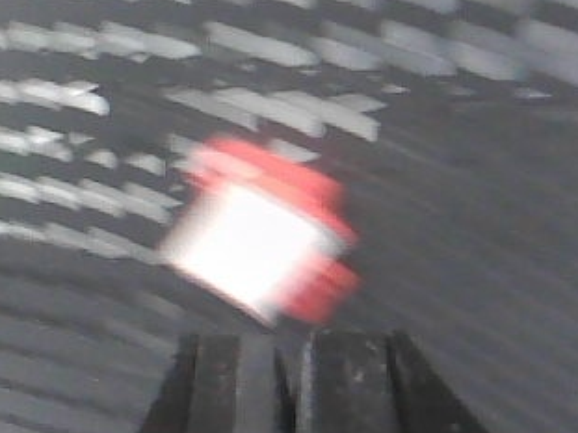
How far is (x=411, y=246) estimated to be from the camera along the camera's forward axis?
24.6cm

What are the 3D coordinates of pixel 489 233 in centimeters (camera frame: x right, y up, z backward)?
(5.1, -0.4, -23.6)

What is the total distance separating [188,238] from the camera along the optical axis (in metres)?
0.269

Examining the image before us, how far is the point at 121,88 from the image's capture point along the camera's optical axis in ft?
0.847

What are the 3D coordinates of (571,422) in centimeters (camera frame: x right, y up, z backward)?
(7.5, -5.5, -24.9)

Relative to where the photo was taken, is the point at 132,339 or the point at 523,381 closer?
the point at 523,381

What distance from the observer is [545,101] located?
0.707 feet

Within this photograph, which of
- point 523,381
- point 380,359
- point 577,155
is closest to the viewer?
point 380,359

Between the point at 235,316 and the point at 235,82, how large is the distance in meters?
0.073

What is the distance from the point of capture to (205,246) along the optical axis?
0.267 m

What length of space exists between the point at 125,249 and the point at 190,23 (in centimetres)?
7.6

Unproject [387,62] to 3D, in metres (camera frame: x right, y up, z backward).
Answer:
(0.025, 0.039, -0.227)

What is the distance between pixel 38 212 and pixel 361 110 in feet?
0.375

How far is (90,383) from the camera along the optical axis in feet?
1.019

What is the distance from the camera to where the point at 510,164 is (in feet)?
0.742

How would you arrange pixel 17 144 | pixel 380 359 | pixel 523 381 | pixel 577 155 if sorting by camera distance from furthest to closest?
pixel 17 144
pixel 523 381
pixel 577 155
pixel 380 359

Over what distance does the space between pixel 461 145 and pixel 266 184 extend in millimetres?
56

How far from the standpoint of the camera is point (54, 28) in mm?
258

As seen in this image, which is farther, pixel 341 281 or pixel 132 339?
pixel 132 339

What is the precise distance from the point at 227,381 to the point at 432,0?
0.143 meters

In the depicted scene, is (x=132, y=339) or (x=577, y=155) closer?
(x=577, y=155)

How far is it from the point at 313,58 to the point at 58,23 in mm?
76

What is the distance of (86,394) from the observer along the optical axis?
1.029ft
